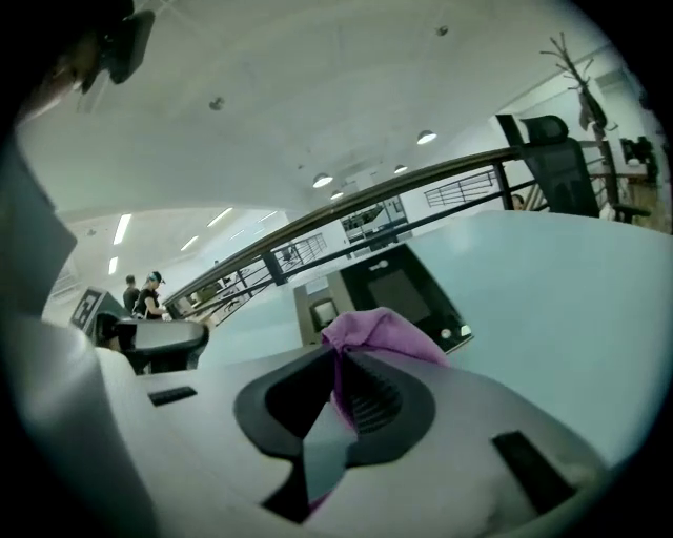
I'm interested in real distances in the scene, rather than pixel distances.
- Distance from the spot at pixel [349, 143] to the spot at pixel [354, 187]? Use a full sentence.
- Between the spot at pixel [354, 187] and the spot at pixel [349, 143], the distance is 229.3 cm.
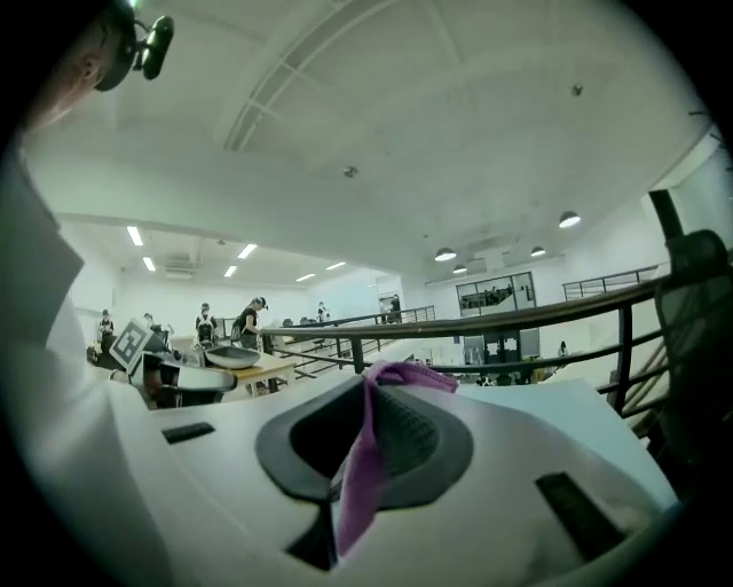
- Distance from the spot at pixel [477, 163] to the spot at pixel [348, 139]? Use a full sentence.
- Between the spot at pixel [348, 139] and the spot at pixel [477, 163], the distance is 231.7 cm.
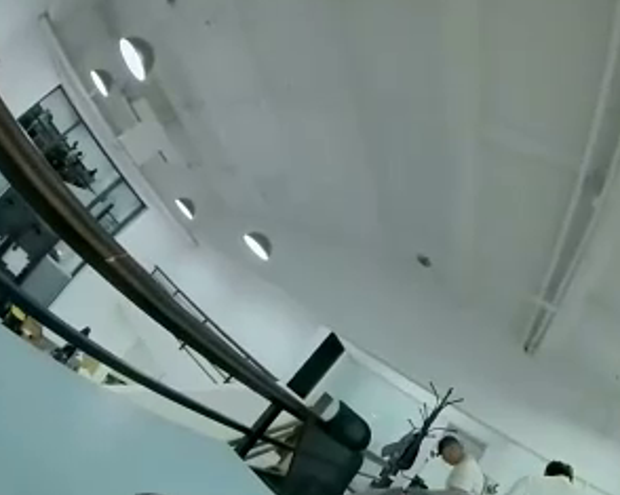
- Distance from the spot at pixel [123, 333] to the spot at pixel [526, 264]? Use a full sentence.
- Between the spot at pixel [526, 264] and the spot at pixel [123, 333], the distance is 708.5 cm.
